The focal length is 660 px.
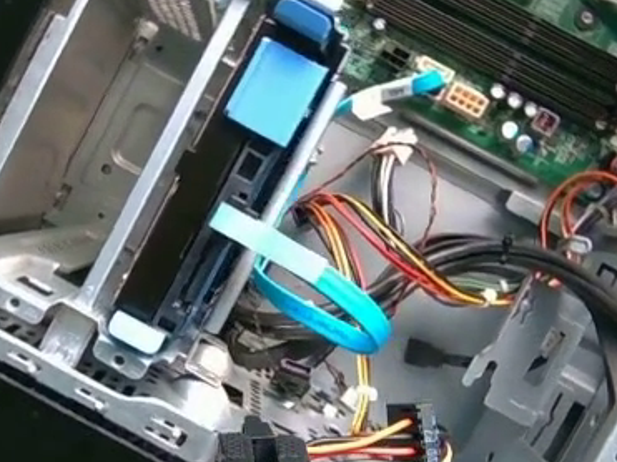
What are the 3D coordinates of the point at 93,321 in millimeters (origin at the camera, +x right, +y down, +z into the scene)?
(-65, 28, 195)

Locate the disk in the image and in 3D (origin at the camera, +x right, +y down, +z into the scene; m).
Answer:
(245, 185), at (-0.019, -0.014, 0.198)

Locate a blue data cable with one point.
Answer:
(303, 291)

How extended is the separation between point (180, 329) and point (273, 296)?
0.05m

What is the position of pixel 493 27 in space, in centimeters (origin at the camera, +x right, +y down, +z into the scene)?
(9.0, -10.1, 33.4)

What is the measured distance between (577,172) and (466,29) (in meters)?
0.09

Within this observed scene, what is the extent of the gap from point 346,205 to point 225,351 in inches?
3.50

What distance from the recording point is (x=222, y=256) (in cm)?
20.3

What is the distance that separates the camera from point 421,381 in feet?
1.19

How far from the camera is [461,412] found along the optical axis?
1.200ft

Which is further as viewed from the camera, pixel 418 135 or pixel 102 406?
pixel 418 135

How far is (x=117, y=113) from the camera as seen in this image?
13.38 inches

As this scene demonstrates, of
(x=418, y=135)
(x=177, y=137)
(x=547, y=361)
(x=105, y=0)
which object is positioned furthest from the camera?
(x=418, y=135)

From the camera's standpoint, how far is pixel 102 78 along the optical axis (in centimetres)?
31.4

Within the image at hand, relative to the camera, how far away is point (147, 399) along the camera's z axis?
0.607 feet

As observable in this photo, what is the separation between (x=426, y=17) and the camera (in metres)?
0.33

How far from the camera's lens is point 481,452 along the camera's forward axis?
0.34 metres

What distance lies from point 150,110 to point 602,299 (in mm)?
229

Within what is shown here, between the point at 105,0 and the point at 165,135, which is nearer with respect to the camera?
the point at 165,135
